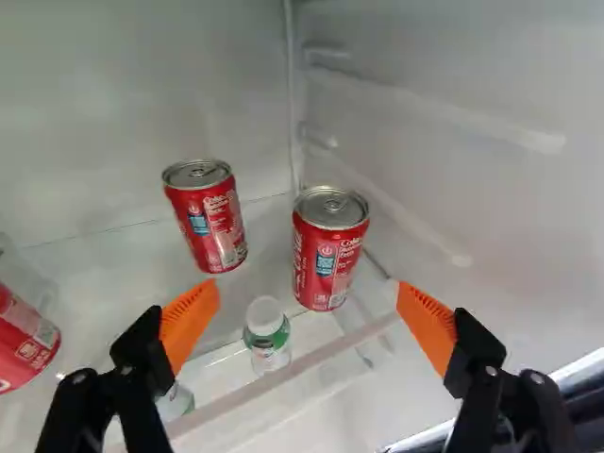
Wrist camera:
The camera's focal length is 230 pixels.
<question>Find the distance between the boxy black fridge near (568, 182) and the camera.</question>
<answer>I don't see the boxy black fridge anywhere in the frame.</answer>
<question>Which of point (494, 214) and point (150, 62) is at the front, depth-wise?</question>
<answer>Point (494, 214).</answer>
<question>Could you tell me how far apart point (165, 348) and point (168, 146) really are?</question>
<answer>0.254 meters.</answer>
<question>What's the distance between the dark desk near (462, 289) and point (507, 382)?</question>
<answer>No dark desk in view, so I can't say.</answer>
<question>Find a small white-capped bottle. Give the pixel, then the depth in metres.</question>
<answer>(266, 334), 0.238 meters</answer>
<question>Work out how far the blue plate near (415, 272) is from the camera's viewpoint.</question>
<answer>I can't answer that: there isn't a blue plate in the photo.</answer>
